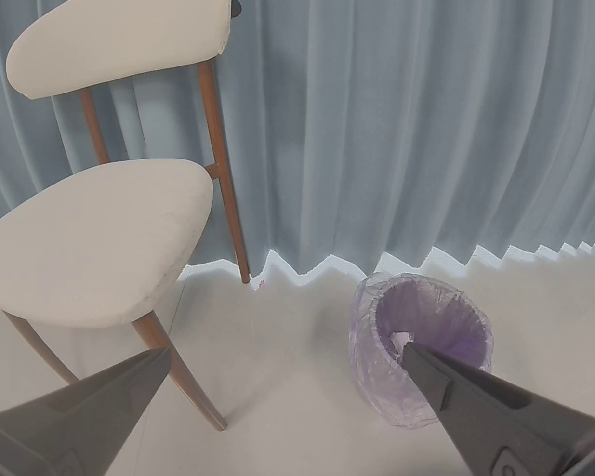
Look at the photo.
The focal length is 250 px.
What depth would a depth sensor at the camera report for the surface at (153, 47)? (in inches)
roughly 11.8 inches
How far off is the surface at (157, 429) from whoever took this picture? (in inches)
roughly 14.2 inches
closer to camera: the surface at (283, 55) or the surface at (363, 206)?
the surface at (283, 55)
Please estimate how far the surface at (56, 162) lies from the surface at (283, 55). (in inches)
roughly 23.2 inches
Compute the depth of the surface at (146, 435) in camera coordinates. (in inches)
roughly 13.7 inches
